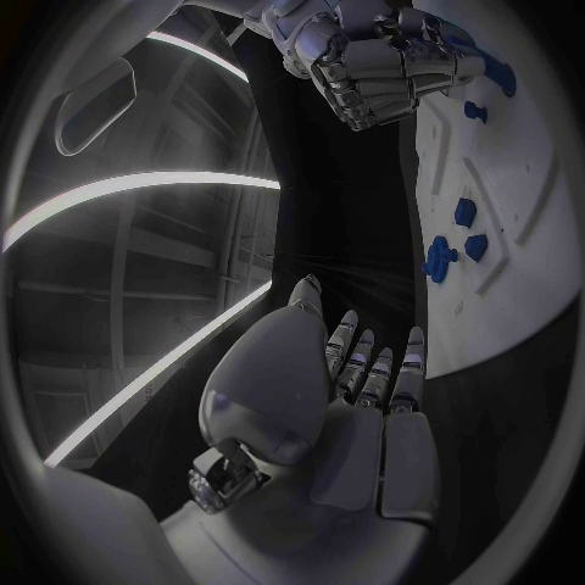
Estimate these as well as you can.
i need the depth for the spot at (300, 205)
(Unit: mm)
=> That's 1458 mm.
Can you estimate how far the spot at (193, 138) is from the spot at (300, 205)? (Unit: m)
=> I'd say 1.920 m.
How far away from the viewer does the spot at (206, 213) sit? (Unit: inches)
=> Estimated at 89.0 in.
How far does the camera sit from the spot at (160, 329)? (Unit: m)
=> Close to 1.897 m.
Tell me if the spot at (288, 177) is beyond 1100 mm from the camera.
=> Yes.
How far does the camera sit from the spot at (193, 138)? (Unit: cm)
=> Around 172.0 cm.
